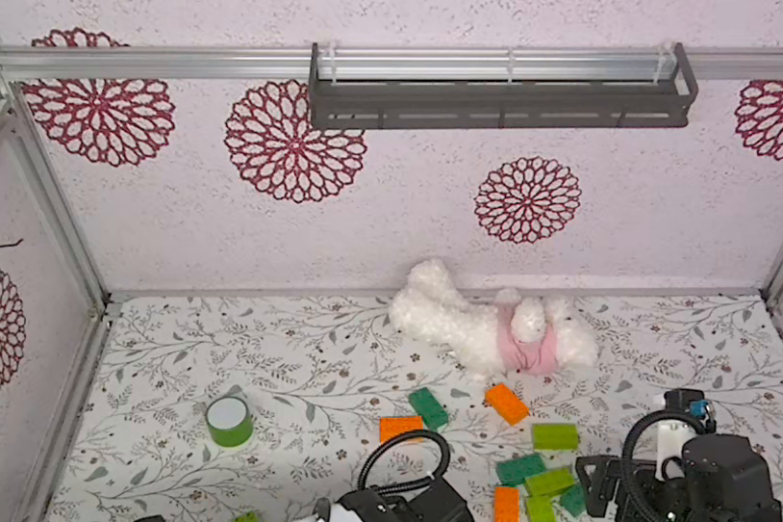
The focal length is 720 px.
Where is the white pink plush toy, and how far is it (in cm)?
(506, 333), 104.7 cm
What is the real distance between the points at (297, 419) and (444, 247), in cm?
38.9
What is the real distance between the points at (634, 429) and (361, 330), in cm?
60.6
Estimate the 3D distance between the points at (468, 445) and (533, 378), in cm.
16.4
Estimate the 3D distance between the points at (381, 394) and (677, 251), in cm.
57.1
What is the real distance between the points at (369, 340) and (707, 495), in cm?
66.8
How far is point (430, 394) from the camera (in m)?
1.094
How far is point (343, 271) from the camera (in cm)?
125.0
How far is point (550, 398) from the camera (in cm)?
110.1
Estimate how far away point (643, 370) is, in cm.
113.6
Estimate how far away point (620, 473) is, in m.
0.723
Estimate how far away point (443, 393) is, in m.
1.104
